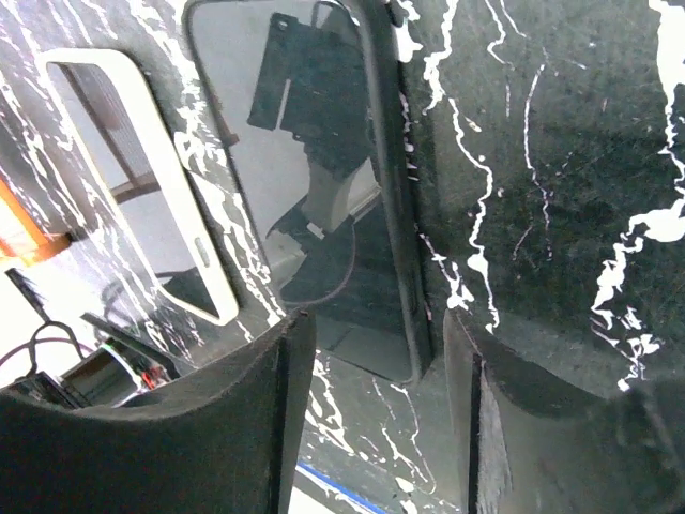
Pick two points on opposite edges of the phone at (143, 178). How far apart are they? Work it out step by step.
True size ≈ 15.4 cm
Edges: (78, 48), (216, 323)
Size in pixels = √((216 - 78)² + (323 - 48)²) = 308 px
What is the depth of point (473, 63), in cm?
11.4
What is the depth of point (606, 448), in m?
0.043
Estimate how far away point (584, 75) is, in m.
0.102
